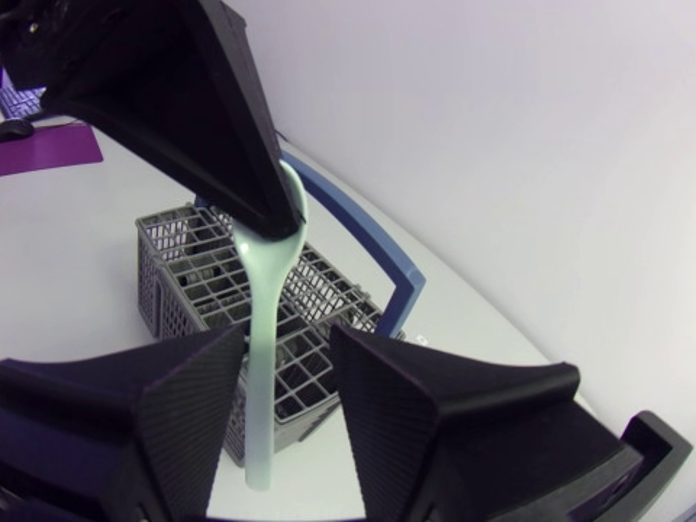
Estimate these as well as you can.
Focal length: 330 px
Taking depth into account, the spot at pixel (434, 92) and the blue handle seen at (377, 247) are 61 cm apart.
The blue handle seen at (377, 247) has a depth from the camera of 18 cm.
Measured from the camera, the closer of the spot at pixel (418, 189) and the spot at pixel (309, 283) is the spot at pixel (309, 283).
The spot at pixel (450, 257) has a depth from the camera of 72 cm.
